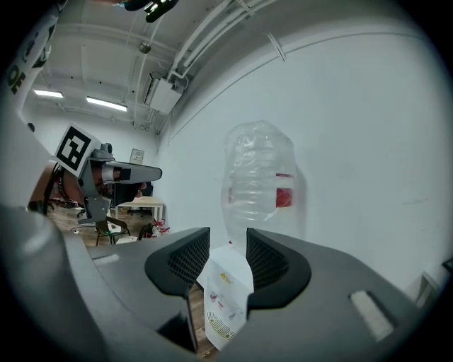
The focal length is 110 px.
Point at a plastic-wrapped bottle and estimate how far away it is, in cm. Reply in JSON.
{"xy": [258, 195], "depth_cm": 29.3}
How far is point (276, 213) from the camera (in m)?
0.28
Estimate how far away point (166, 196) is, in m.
1.77
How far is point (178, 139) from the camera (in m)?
1.75
